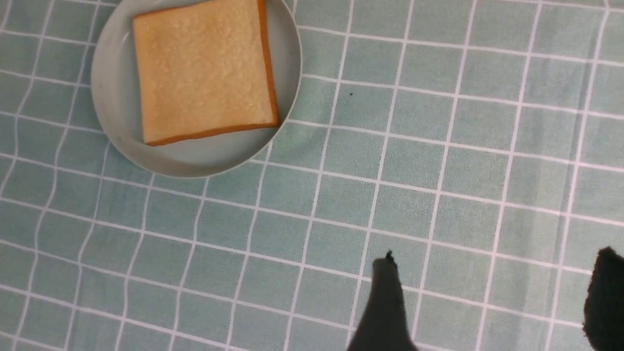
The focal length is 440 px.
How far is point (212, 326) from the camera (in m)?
0.366
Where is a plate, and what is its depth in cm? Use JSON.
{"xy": [200, 157], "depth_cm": 38.2}
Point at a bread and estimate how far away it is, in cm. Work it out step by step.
Position in the image: (202, 40)
Endpoints: (139, 78), (270, 62)
Apparent size = sqrt((270 - 139)^2 + (78 - 62)^2) = 132 px
Actual size ≈ 11.2 cm
Depth = focal length * actual size / apparent size = 440 * 11.2 / 132 = 37.3 cm
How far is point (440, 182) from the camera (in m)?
0.347
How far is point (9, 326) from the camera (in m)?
0.398
